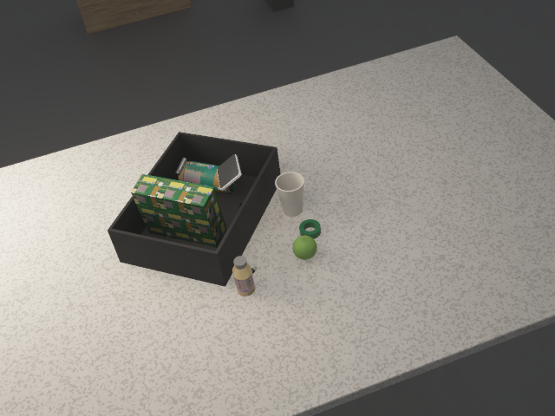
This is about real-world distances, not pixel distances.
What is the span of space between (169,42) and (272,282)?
284.5cm

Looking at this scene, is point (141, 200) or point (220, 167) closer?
point (141, 200)

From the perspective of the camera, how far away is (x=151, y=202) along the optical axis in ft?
5.489

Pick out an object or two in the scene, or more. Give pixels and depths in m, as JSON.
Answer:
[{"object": "bottle", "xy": [243, 276], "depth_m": 1.563}, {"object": "box", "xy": [179, 210], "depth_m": 1.655}]

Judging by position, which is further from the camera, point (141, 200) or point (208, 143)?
point (208, 143)

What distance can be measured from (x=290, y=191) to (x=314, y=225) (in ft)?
0.369

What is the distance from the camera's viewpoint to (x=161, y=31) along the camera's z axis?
423.3cm

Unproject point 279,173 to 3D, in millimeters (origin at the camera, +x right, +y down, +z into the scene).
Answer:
(6, -96, 1876)

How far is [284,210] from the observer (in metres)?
1.781

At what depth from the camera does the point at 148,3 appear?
430.5 centimetres

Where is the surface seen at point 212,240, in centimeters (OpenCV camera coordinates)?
(-16.5, 8.3, 171.2)

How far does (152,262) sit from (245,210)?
0.880 feet

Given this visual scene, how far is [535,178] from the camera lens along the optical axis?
1798 mm

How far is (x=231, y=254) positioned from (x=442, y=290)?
1.671 feet

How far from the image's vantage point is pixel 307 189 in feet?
6.105

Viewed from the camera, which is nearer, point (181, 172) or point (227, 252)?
point (227, 252)

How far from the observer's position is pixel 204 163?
1879mm

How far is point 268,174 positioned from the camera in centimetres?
179.0
